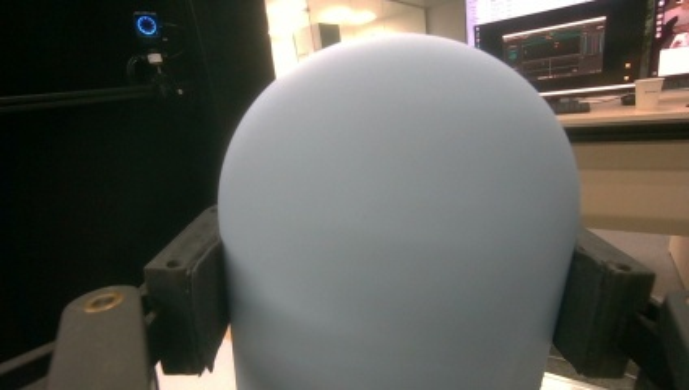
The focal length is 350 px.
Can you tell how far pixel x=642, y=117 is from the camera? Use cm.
78.2cm or so.
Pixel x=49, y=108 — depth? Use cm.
I'd estimate 95.7cm.
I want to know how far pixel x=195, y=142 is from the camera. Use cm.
It's about 125.5cm away.
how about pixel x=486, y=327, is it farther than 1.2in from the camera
yes
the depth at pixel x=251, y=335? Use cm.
Somewhere near 7.9cm.
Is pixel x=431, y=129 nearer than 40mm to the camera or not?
no
